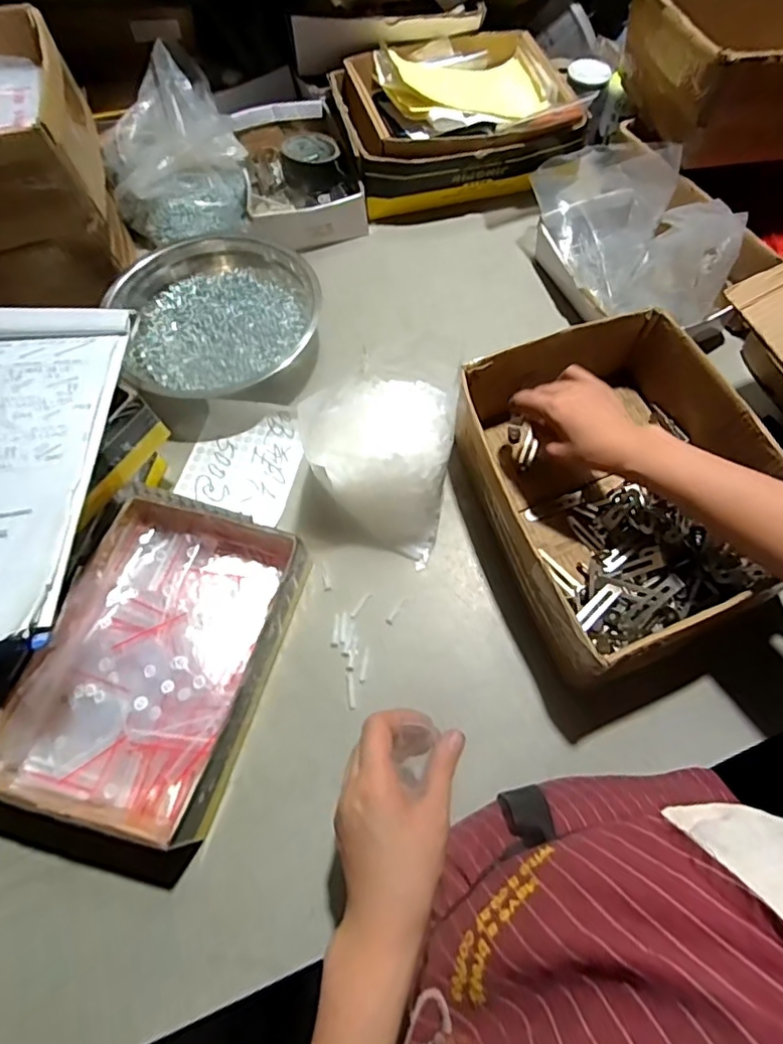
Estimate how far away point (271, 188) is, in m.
0.821
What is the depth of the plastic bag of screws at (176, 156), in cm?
78.6
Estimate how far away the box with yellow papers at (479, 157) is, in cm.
88.0
